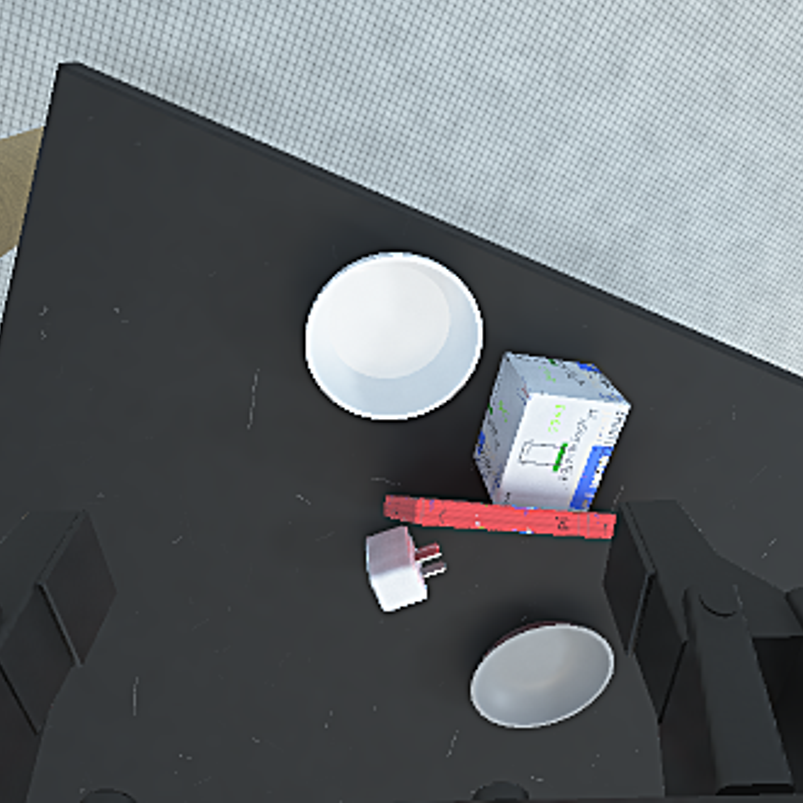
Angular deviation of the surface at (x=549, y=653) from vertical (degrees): 90
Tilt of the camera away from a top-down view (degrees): 30
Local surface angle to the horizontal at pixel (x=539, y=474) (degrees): 0
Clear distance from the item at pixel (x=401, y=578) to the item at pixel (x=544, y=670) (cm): 8
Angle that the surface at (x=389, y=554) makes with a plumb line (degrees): 1
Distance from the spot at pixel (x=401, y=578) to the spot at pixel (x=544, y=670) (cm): 18
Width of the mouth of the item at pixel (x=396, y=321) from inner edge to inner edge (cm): 8
